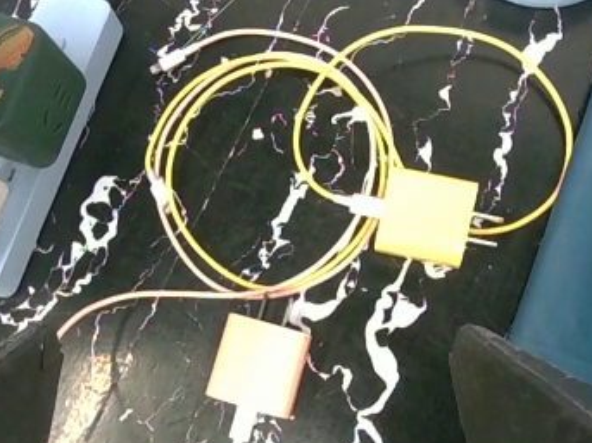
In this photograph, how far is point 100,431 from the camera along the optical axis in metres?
0.345

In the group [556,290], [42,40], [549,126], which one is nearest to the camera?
[42,40]

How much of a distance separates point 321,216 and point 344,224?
13mm

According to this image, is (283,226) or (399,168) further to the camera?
(283,226)

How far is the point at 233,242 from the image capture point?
0.362 meters

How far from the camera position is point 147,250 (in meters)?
0.365

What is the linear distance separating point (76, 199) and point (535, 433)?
319 millimetres

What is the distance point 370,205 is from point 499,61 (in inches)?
4.34

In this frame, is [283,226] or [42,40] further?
[283,226]

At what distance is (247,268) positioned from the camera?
1.174 ft

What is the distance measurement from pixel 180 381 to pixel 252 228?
0.089 metres

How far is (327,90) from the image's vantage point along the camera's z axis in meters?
0.376

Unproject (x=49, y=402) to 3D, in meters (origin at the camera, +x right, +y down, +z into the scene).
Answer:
(-0.052, 0.038, 0.138)

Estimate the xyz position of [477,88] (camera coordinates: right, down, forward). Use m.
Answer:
(0.096, -0.070, 0.368)

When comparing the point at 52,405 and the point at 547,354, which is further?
the point at 547,354

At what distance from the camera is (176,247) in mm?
361

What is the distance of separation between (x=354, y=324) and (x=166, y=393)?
10.4cm

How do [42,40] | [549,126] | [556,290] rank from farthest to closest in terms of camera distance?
[549,126]
[556,290]
[42,40]

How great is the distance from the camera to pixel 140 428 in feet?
1.128

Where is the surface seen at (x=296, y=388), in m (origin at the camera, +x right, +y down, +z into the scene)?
(0.000, 0.080, 0.320)

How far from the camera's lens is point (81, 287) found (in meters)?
0.364

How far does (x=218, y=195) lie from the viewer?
0.368m

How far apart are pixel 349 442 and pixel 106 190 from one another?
189mm
